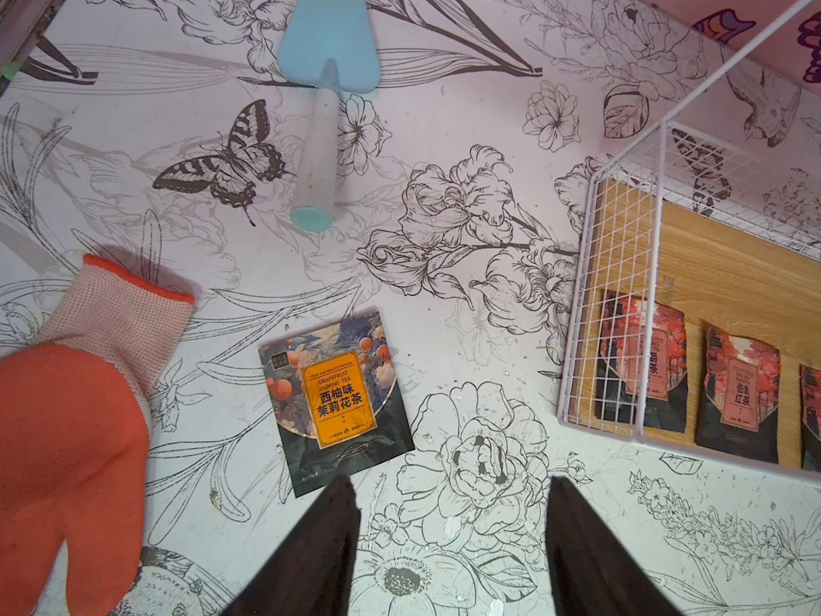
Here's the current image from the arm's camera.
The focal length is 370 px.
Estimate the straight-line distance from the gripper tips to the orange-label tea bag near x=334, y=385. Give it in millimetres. 165
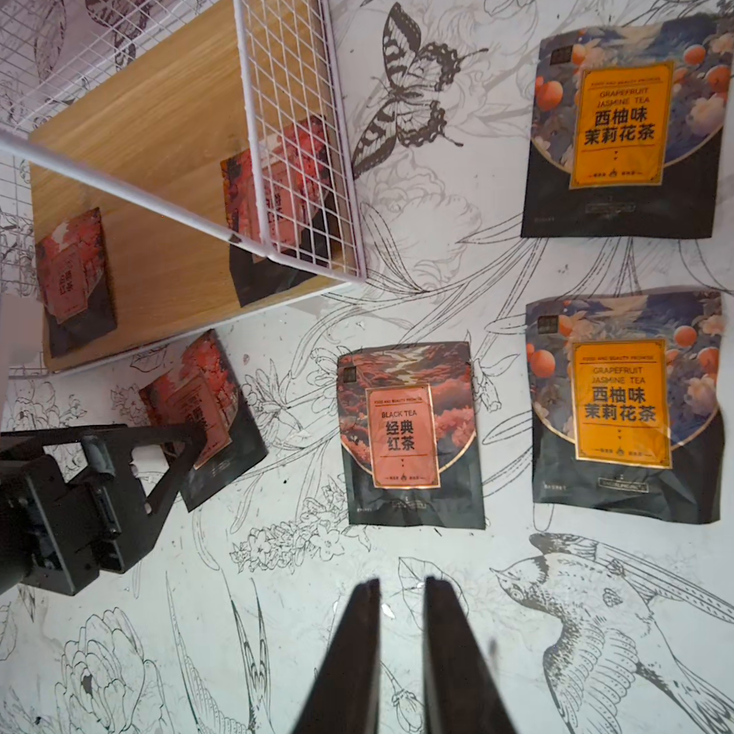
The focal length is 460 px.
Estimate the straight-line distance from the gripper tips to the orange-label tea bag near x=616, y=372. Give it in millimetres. 146
